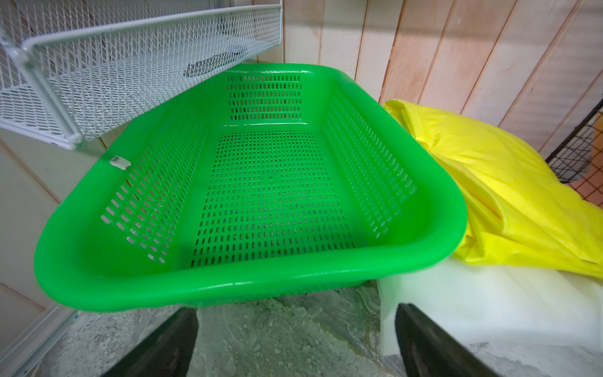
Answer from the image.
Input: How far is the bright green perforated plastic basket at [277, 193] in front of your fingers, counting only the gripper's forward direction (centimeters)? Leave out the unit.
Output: 18.1
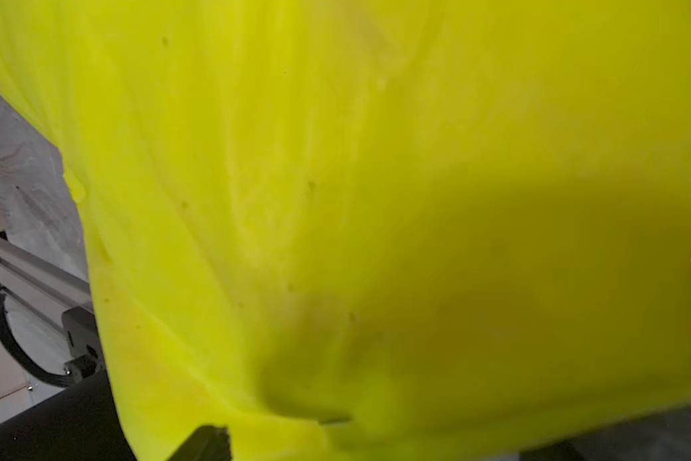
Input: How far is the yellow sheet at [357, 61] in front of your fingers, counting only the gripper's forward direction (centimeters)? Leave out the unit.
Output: 1.1
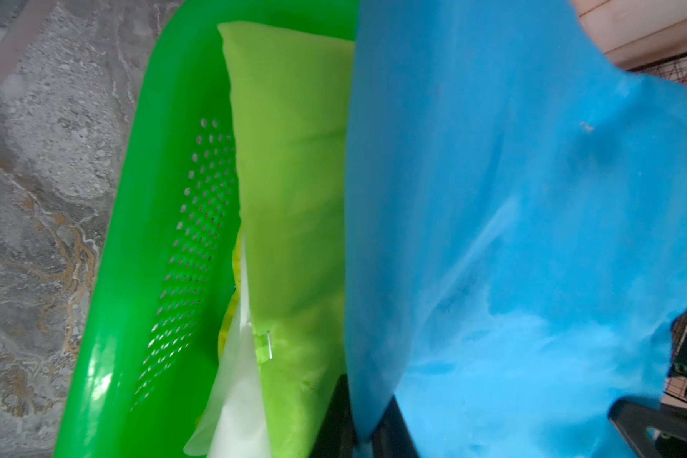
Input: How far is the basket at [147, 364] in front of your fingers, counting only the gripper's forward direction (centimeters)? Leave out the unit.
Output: 1.7
